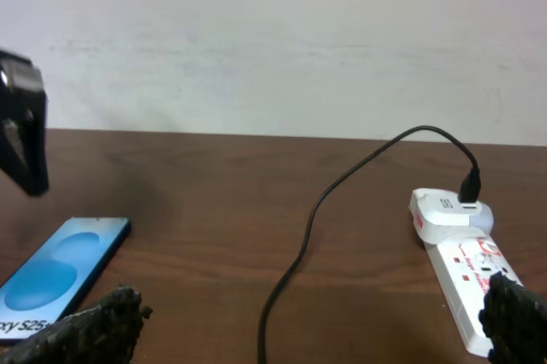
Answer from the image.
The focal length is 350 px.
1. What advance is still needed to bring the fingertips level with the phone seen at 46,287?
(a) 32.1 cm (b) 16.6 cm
b
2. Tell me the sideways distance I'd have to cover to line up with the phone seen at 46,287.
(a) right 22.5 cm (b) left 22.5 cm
b
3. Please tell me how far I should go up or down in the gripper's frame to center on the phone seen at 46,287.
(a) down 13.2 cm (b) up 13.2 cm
a
